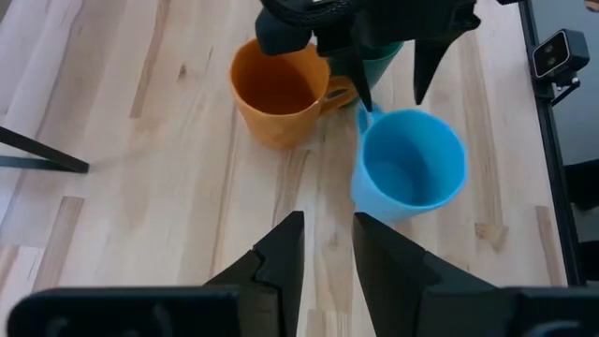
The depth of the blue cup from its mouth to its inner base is 84 millimetres.
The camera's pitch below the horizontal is 72 deg.
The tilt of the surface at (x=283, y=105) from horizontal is 17 deg.
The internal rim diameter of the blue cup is 78 millimetres.
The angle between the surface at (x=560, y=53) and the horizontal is 85 deg.
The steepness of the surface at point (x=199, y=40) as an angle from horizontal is 0 deg.
